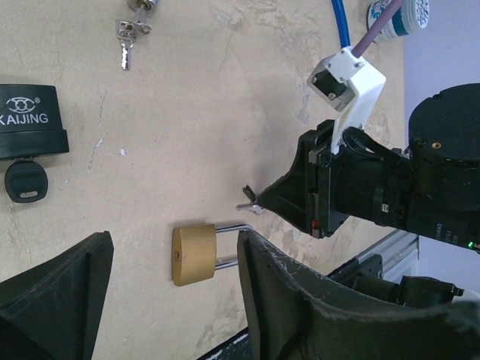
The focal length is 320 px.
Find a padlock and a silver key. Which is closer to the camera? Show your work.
Padlock: pixel (193, 249), depth ≈ 31.2 cm
Silver key: pixel (125, 26), depth ≈ 27.3 cm
Comparison: 27.3 < 31.2
Closer to the camera: silver key
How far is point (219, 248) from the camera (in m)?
0.356
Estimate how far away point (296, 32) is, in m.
0.419
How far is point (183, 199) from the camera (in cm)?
32.2
